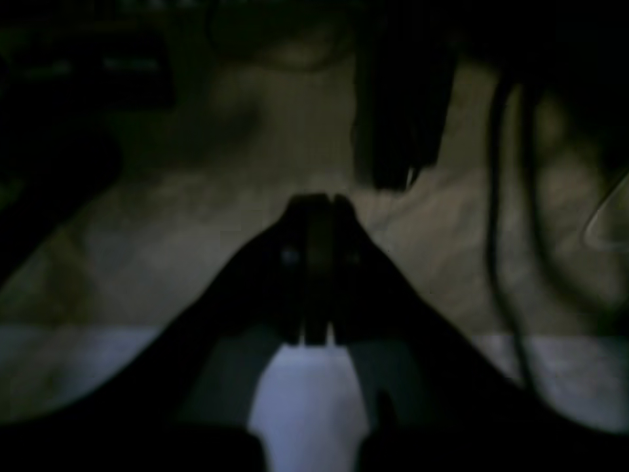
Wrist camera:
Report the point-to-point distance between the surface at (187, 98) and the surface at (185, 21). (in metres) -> 0.126 m
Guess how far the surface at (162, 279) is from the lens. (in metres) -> 0.966 m
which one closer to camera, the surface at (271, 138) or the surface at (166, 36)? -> the surface at (166, 36)
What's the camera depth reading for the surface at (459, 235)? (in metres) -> 0.834 m
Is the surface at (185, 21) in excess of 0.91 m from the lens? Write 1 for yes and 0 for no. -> 0
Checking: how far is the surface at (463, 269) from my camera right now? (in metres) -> 0.900 m
